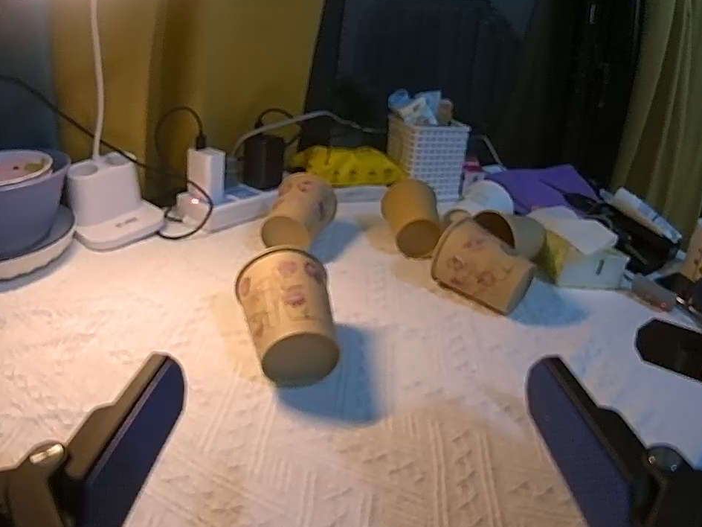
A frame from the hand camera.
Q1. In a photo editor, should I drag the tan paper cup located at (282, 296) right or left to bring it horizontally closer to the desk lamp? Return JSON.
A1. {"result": "left"}

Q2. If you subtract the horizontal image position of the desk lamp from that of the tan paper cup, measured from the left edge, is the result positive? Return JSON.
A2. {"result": "yes"}

